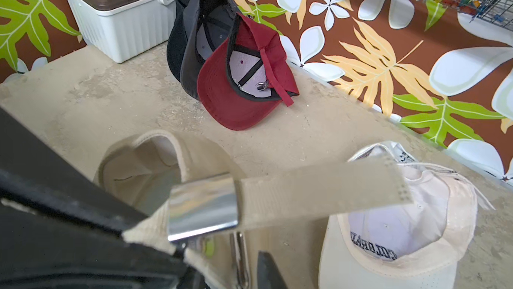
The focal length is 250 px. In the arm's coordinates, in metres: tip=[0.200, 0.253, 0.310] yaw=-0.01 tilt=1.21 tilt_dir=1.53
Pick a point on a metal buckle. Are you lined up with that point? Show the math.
Metal buckle: at (203, 210)
Spot straight below the gripper: (230, 270)
Gap right in the picture ≈ -0.011 m
Gap up in the picture ≈ 0.005 m
Picture right, in the arm's axes = (cos(yaw), sin(yaw)) = (cos(-0.01), sin(-0.01)) = (1.000, -0.010)
Picture up, in the arm's axes = (-sin(yaw), cos(yaw)) = (0.010, 1.000)
Move = gap right × picture right + gap up × picture up = -0.011 × (1.000, -0.010) + 0.005 × (0.010, 1.000) = (-0.011, 0.005) m
Goal = tip + move = (0.200, 0.253) + (-0.011, 0.005) = (0.189, 0.258) m
Distance to move = √((-0.011)² + 0.005²) = 0.012 m
Lined up (within 0.02 m)? 0.012 < 0.02, so yes
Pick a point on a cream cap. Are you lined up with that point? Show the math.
Cream cap: at (392, 275)
Spot straight below the gripper: (230, 270)
Gap right in the picture ≈ 0.253 m
Gap up in the picture ≈ 0.072 m
Picture right, in the arm's axes = (cos(yaw), sin(yaw)) = (cos(-0.01), sin(-0.01)) = (1.000, -0.010)
Picture up, in the arm's axes = (-sin(yaw), cos(yaw)) = (0.010, 1.000)
Move = gap right × picture right + gap up × picture up = 0.253 × (1.000, -0.010) + 0.072 × (0.010, 1.000) = (0.254, 0.069) m
Goal = tip + move = (0.200, 0.253) + (0.254, 0.069) = (0.454, 0.322) m
Distance to move = √(0.254² + 0.069²) = 0.263 m
Lined up (within 0.02 m)? 0.263 ≥ 0.02, so no
